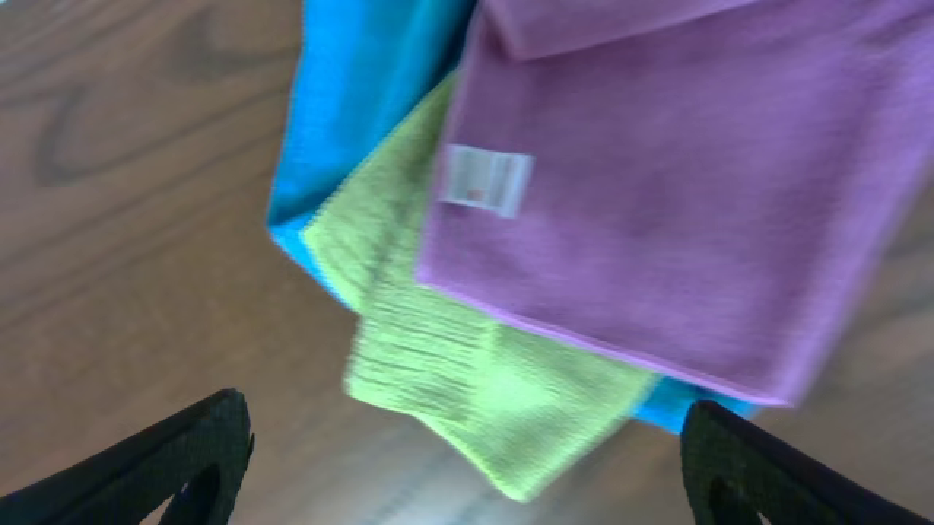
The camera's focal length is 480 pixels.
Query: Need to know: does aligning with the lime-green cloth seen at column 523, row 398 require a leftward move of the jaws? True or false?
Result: false
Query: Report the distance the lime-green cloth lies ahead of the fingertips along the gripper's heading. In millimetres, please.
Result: roughly 70 mm
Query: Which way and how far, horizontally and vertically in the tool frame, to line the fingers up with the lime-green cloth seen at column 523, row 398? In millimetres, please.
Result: right by 23 mm, down by 51 mm
